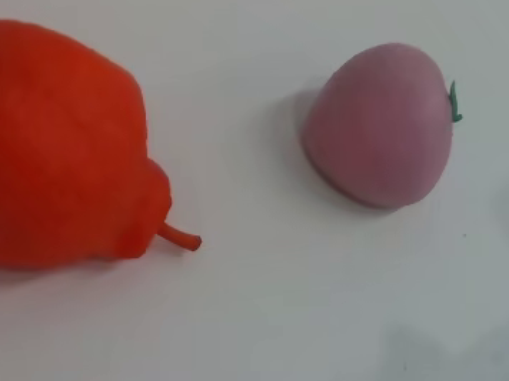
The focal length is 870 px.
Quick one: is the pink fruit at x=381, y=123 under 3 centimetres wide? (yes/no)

No.

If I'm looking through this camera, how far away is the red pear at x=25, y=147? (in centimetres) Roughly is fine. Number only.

24

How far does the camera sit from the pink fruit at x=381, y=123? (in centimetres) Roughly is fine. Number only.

32

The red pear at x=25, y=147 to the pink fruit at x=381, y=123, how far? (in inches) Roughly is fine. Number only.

6

